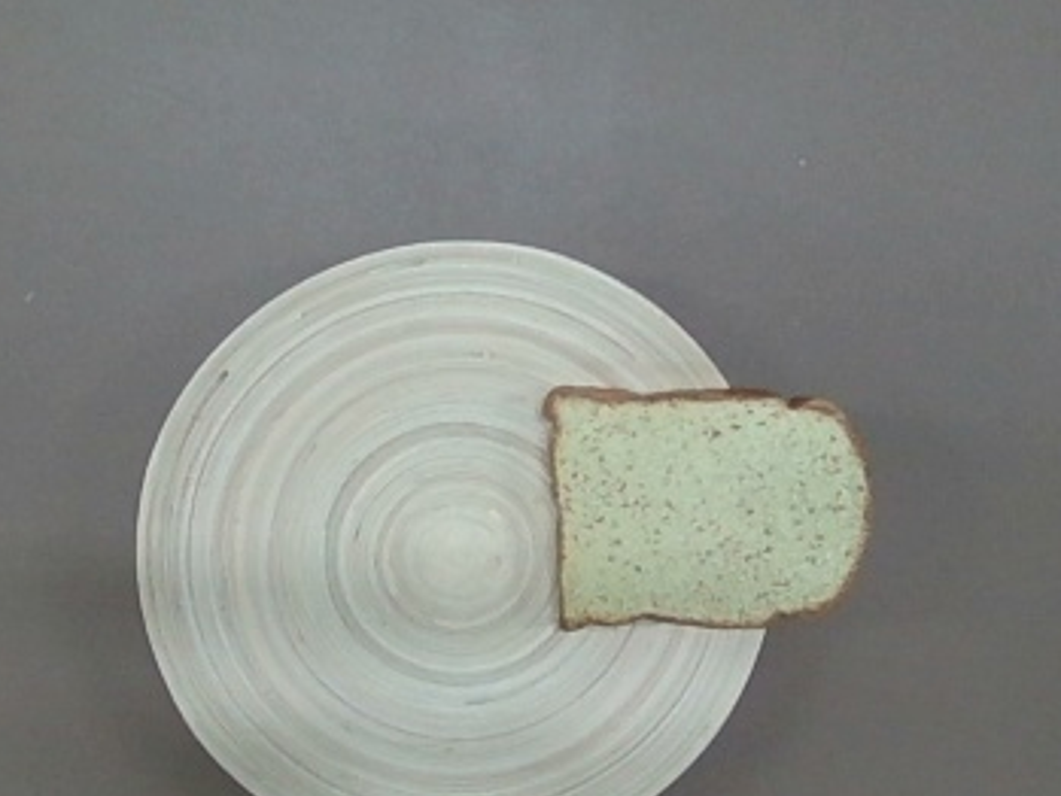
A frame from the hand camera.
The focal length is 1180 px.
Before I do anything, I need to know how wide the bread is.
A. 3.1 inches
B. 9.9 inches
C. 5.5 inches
C
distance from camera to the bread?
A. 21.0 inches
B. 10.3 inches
A
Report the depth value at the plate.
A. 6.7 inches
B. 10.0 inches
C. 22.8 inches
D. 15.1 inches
C
